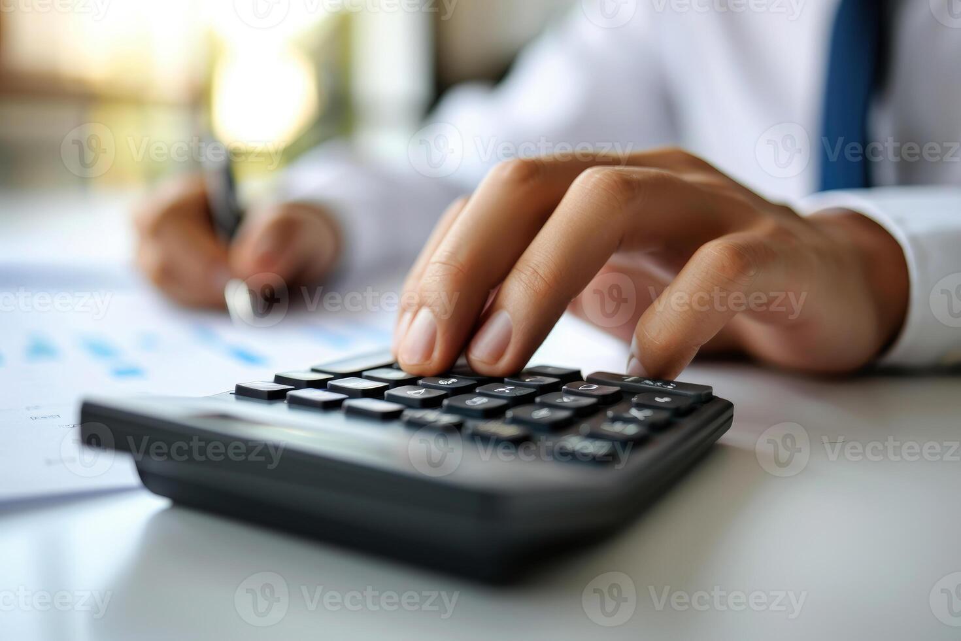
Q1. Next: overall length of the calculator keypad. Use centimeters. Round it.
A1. 12 cm

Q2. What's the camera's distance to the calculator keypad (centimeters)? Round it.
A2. 26 cm

